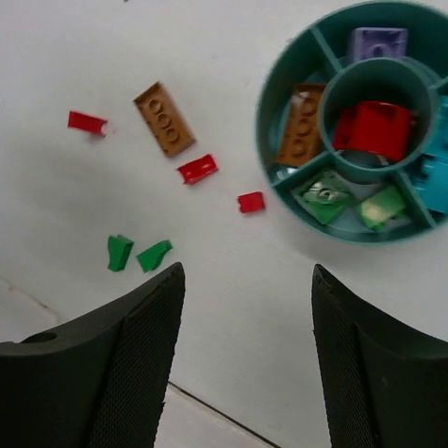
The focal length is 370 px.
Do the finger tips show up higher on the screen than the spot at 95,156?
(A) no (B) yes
A
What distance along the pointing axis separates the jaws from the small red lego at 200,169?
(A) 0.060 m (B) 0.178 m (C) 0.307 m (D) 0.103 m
B
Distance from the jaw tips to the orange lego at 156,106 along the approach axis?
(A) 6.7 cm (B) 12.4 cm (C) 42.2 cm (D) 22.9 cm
D
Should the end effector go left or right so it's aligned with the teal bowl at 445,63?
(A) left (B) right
B
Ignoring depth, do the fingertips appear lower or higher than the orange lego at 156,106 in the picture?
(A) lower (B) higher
A
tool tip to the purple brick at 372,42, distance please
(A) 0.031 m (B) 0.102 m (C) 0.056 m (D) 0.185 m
D
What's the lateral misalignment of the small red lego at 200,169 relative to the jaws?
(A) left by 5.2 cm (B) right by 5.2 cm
A
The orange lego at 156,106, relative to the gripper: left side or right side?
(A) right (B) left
B
